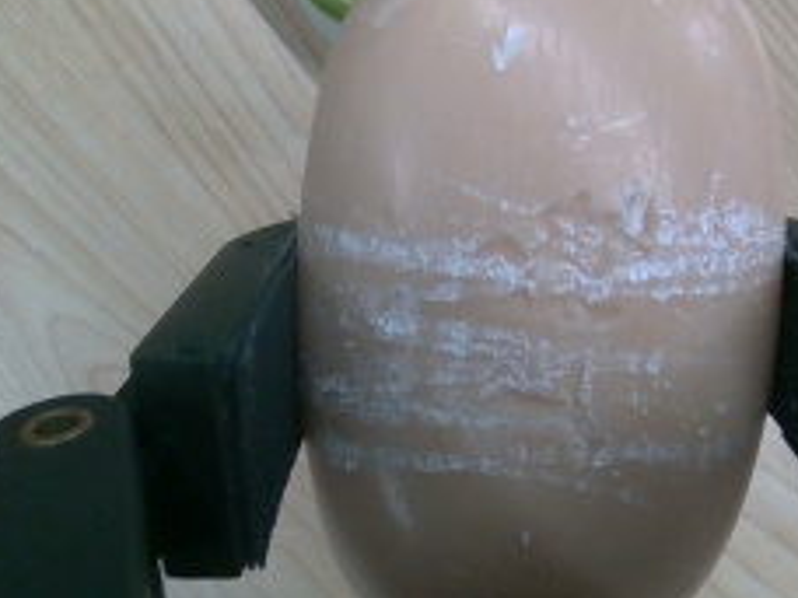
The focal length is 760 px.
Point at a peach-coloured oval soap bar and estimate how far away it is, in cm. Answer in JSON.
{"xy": [540, 236], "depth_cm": 7.1}
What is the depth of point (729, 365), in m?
0.078
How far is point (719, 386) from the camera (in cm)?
7.8
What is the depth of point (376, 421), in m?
0.076
